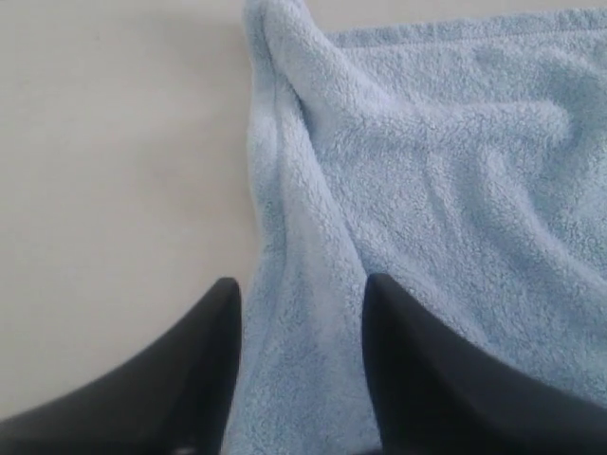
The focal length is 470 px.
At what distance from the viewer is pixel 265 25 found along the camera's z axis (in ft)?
1.18

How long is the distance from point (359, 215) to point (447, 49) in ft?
0.47

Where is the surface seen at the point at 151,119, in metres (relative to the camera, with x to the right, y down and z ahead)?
(-0.107, -0.062, 0.335)

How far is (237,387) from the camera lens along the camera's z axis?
0.854 feet

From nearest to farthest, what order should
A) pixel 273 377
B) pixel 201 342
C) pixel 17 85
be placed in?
pixel 201 342
pixel 273 377
pixel 17 85

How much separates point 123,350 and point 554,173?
280mm

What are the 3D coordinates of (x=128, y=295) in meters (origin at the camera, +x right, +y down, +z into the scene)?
(-0.105, 0.054, 0.286)

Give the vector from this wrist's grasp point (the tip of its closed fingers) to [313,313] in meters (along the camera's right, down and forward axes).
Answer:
(0.005, 0.029, 0.147)

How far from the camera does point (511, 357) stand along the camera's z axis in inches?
9.94

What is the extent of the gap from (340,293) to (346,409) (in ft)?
0.20

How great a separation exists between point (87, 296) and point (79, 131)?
0.400ft

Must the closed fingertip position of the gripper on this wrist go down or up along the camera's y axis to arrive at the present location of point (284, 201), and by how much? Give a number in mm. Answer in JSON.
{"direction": "up", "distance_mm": 35}

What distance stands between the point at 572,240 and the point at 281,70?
219 mm

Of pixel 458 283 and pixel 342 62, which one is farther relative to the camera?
pixel 342 62

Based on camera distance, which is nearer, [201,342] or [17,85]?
[201,342]

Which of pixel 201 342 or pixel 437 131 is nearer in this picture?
pixel 201 342

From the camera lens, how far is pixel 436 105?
1.043 ft

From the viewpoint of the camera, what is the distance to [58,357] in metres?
0.27

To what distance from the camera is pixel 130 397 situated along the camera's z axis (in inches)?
2.50

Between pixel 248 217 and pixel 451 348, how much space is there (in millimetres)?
226

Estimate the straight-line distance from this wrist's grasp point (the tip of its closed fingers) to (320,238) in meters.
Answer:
0.16

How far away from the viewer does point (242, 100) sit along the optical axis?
0.33m

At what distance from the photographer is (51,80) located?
356 mm

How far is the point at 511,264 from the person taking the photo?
272mm

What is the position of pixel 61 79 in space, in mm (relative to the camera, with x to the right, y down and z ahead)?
(-181, -96, 356)

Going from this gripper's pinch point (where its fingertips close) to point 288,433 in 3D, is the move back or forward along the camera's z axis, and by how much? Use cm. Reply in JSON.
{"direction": "forward", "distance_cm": 12.6}

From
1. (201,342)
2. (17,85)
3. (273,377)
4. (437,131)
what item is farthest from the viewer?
(17,85)
